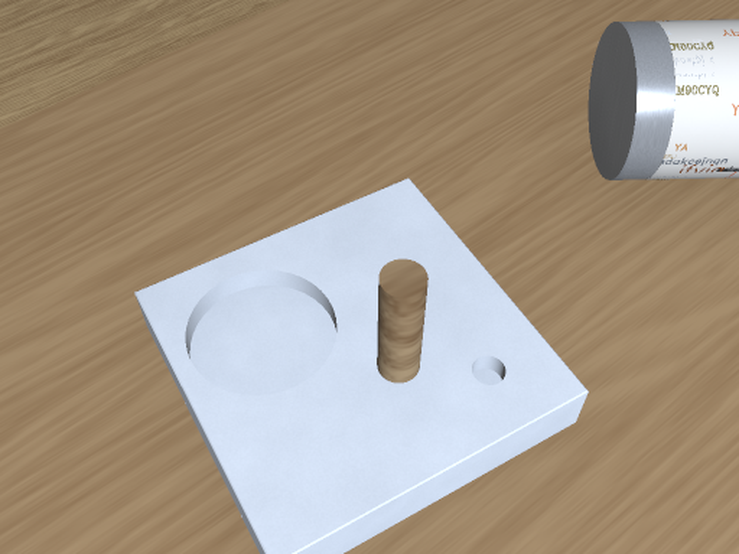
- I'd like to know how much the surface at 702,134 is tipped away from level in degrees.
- Roughly 73°.
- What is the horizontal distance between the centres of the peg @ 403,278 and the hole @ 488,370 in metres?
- Roughly 0.031 m.
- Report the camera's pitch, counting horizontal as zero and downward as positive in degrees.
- Roughly 52°.
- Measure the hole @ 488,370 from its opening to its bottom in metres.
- Roughly 0.009 m.
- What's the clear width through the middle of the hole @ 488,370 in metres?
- Roughly 0.012 m.
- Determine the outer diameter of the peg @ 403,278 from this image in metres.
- Roughly 0.015 m.
